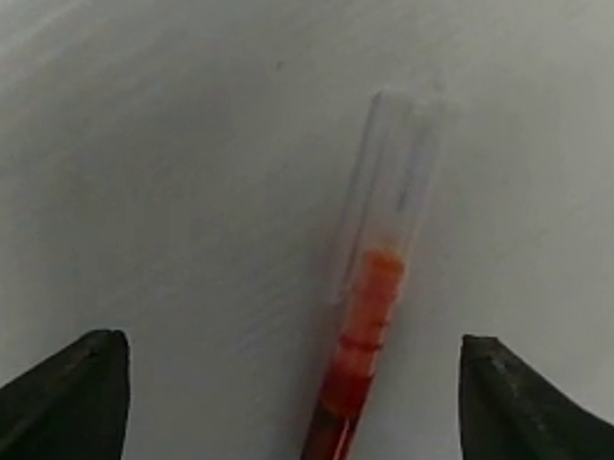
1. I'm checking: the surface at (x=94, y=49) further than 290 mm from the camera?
No.
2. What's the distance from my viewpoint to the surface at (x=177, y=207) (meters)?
0.167 m.
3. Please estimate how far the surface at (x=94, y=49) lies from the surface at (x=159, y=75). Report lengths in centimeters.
1.1 cm.
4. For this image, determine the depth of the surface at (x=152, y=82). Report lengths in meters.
0.156 m.
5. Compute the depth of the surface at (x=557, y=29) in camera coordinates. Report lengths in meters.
0.169 m.
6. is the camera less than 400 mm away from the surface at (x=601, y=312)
Yes.
